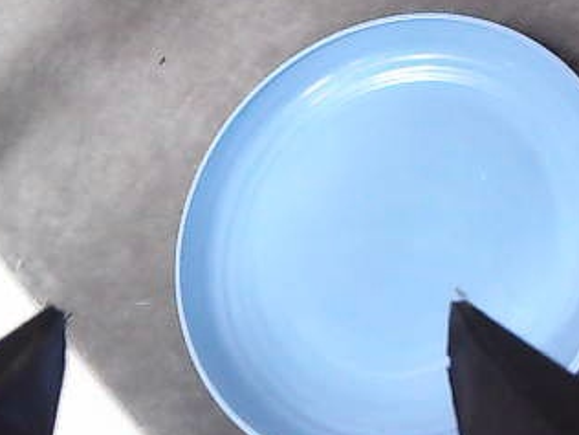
Could you estimate how far the spot at pixel (165, 380) is from the camera, in centimetres? Format: JSON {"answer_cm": 40.5}
Determine whether the spot at pixel (211, 325) is positioned at a distance of less than 58 centimetres from the camera. Format: JSON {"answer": true}
Is the spot at pixel (63, 232) nearer the camera than the spot at pixel (438, 415), or is it the reverse? Format: JSON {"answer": "spot at pixel (438, 415)"}
What's the camera depth reading for the spot at pixel (163, 105), in centimetres? Format: JSON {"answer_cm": 47.0}
